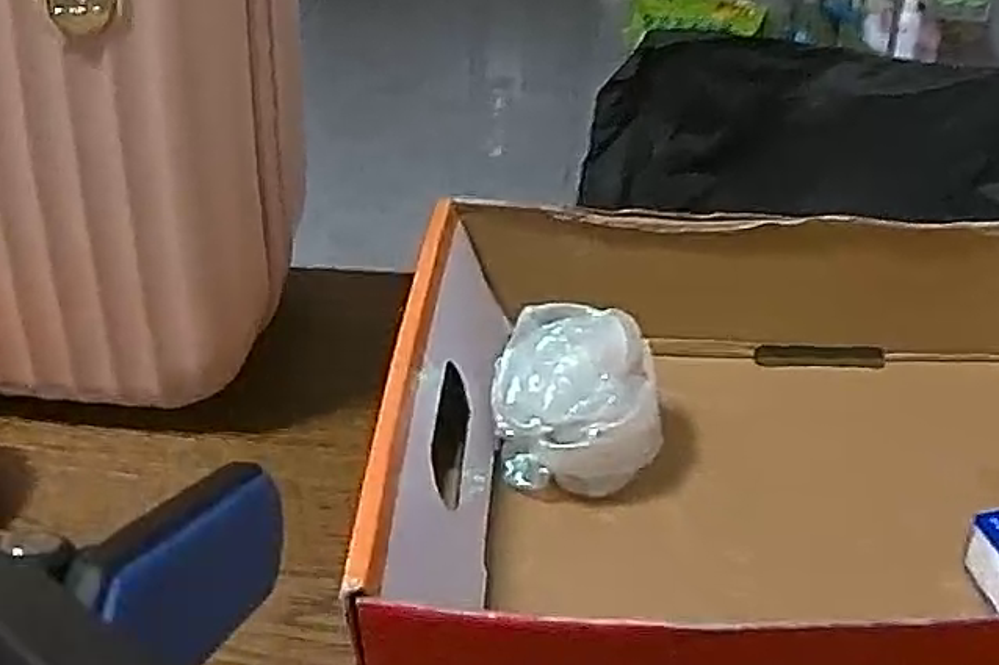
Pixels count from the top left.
Query: In this photo, with respect to the crumpled white plastic bag at pixel (575, 401), does the open cardboard box at pixel (412, 388) appear left or right?
Result: Left.
Query: Is the crumpled white plastic bag at pixel (575, 401) wider than 4.6 inches in width? True or false?
Result: False.
